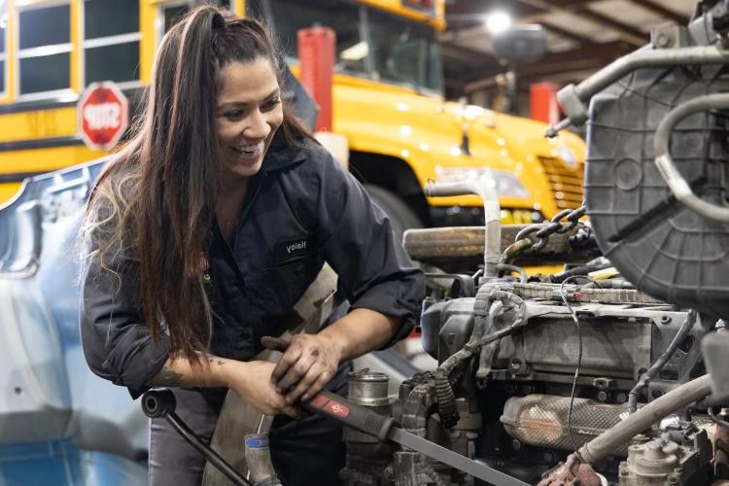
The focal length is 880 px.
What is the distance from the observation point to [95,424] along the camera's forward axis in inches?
102

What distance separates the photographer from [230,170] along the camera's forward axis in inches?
70.6

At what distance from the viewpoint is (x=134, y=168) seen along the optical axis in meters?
1.81

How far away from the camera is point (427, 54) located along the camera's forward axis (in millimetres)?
5789

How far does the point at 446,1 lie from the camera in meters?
10.3

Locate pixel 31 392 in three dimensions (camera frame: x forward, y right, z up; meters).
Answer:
(2.58, -0.97, -0.44)

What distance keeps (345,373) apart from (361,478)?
0.96 feet

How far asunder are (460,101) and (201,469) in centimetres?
377

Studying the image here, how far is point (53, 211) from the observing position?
107 inches

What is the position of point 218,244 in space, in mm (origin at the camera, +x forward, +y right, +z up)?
(1851, -306, -3)

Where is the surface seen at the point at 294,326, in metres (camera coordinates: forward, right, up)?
(1.94, -0.16, -0.18)

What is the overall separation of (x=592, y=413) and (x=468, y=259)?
77 cm

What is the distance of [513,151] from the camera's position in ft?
16.7

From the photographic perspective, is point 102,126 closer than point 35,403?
No

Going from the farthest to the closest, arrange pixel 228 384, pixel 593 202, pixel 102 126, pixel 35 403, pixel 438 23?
pixel 438 23
pixel 102 126
pixel 35 403
pixel 228 384
pixel 593 202

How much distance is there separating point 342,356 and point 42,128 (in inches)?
153

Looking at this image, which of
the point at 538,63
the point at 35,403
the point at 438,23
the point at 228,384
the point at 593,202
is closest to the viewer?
the point at 593,202

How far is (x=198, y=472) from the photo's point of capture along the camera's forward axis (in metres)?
2.01

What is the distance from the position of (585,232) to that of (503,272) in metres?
0.23

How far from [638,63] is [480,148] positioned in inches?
149

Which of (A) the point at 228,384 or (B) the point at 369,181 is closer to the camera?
(A) the point at 228,384

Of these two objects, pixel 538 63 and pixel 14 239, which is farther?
pixel 538 63

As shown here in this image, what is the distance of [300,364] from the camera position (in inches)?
63.9
